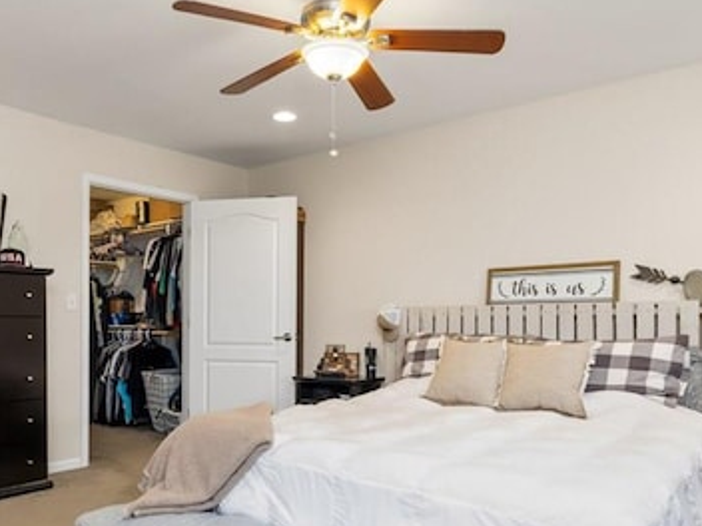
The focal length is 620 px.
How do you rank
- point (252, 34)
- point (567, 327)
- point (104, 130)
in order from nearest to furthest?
point (252, 34), point (567, 327), point (104, 130)

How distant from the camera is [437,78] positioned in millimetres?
3815

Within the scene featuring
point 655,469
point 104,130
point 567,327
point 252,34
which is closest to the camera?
point 655,469

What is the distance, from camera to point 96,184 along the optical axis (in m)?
4.65

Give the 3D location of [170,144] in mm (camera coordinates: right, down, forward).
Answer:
(-1452, -931, 5031)

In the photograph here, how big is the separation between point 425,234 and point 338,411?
78.8 inches

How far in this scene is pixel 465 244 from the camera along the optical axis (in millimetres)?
4467

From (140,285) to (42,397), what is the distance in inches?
121

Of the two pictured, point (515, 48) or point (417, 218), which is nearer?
point (515, 48)

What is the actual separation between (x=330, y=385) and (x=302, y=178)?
1.91 m

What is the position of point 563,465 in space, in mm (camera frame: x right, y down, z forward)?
(666, 642, 1956)

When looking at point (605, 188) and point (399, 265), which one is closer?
point (605, 188)

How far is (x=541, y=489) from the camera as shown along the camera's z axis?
174cm

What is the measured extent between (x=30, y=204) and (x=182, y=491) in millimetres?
2677

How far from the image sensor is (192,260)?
16.6 ft

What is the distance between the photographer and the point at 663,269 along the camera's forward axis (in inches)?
147

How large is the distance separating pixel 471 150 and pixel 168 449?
2947 millimetres

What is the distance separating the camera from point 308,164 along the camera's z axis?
542 cm

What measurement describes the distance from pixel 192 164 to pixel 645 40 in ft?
11.3

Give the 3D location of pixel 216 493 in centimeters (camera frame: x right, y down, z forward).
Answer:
(-52, 89, 231)

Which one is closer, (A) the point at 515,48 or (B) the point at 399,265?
(A) the point at 515,48

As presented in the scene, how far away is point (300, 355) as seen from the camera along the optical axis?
207 inches

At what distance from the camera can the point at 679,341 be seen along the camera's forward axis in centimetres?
339
